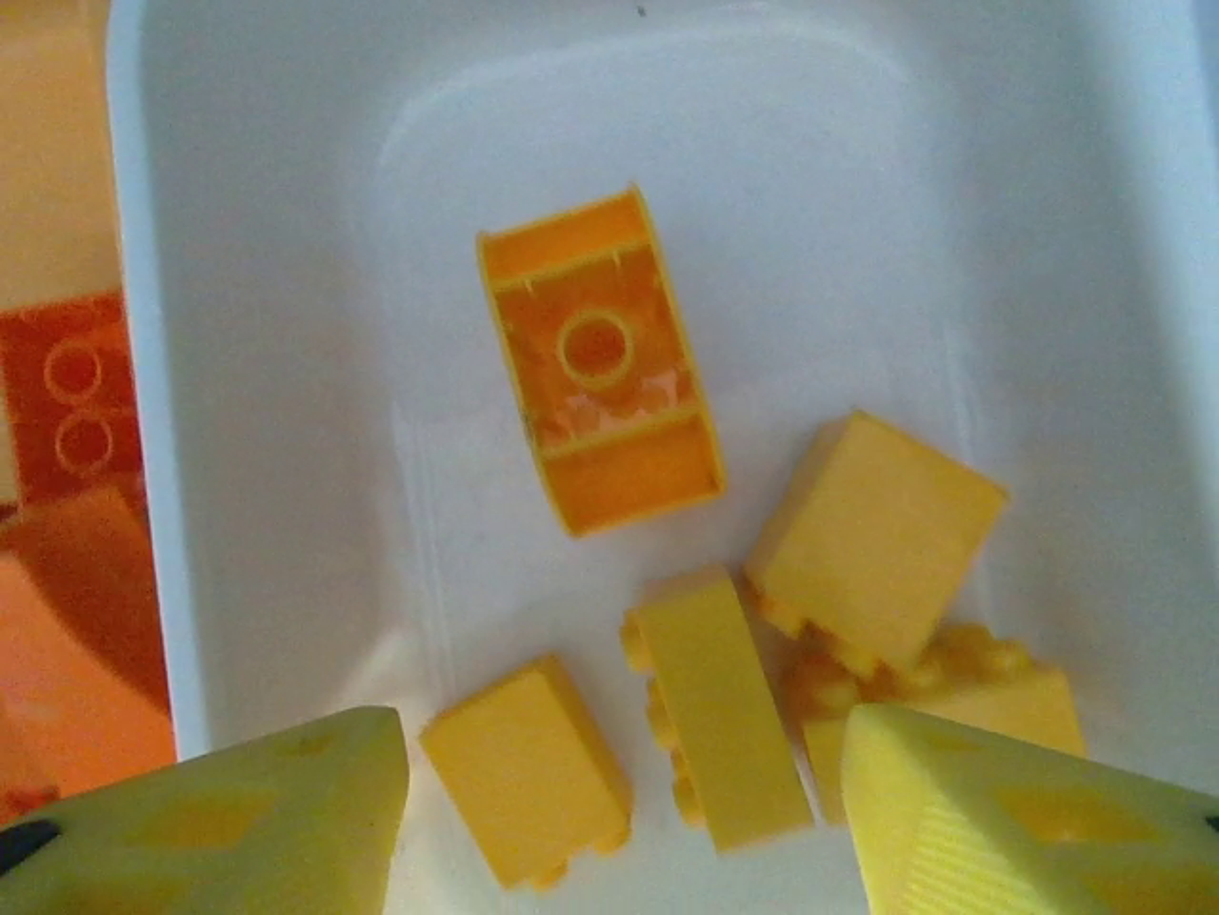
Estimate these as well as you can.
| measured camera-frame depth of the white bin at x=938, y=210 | 17 cm |
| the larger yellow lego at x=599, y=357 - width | 3 cm |
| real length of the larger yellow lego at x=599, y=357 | 6 cm |
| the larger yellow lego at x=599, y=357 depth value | 13 cm |
